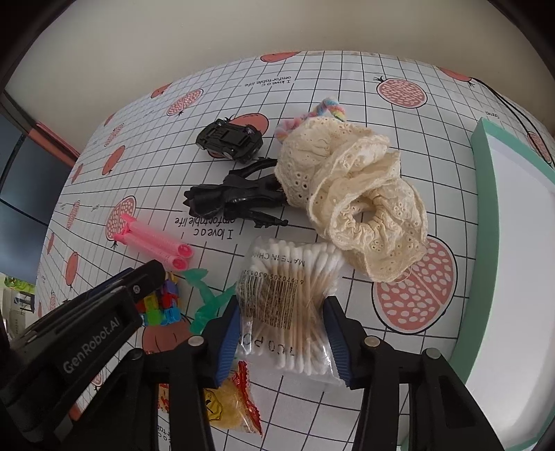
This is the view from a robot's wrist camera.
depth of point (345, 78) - 245 mm
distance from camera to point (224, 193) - 166 mm
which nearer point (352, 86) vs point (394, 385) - Point (394, 385)
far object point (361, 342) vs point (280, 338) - Point (280, 338)
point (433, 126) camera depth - 183 mm
